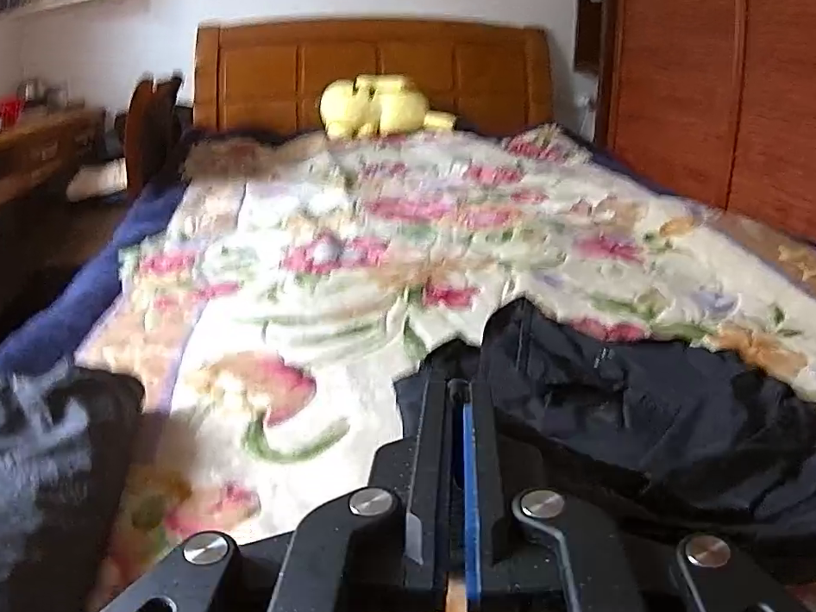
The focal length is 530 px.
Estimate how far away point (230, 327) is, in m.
0.679
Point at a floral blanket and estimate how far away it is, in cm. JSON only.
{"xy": [310, 266], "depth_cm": 87.9}
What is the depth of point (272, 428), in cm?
49.4
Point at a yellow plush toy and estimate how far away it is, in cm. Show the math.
Pixel: (378, 103)
Endpoints: (319, 110), (427, 100)
Span in the image = √((427 − 319)² + (110 − 100)²) = 108 px
Real span ≈ 38.3 cm
Distance from the camera = focal length × real span / span in the image = 530 × 38.3 / 108 = 188.0 cm
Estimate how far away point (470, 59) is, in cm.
206.0
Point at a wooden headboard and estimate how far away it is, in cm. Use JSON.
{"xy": [258, 76], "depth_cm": 185.2}
